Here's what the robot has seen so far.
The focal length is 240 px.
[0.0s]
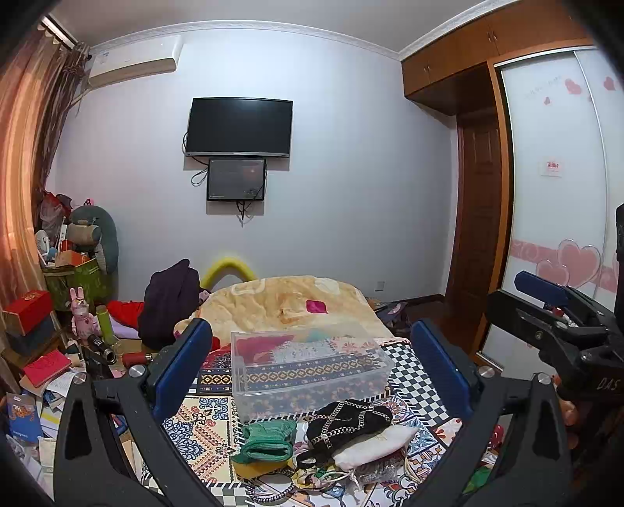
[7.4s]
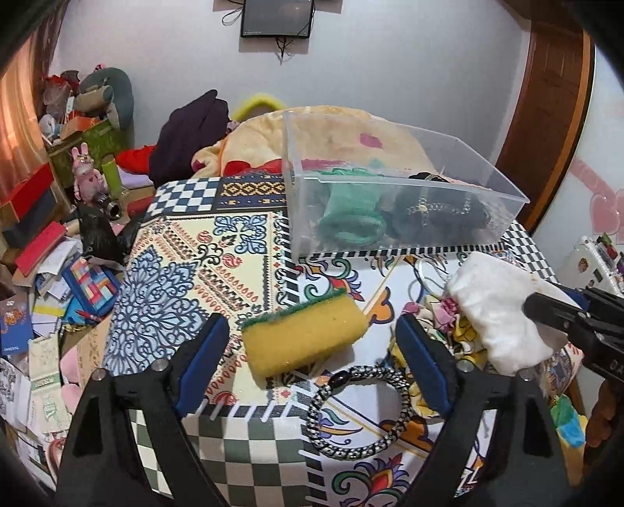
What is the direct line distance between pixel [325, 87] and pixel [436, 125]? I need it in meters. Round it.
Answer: 0.9
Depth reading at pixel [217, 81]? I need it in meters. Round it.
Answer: 1.1
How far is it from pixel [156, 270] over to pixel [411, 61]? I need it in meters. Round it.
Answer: 1.8
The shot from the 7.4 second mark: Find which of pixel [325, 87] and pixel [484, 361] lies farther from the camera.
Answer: pixel [325, 87]
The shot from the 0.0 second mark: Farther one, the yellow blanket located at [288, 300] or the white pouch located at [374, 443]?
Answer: yellow blanket
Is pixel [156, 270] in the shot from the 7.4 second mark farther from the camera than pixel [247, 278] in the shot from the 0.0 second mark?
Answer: nope
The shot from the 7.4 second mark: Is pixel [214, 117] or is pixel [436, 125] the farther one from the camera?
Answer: pixel [436, 125]
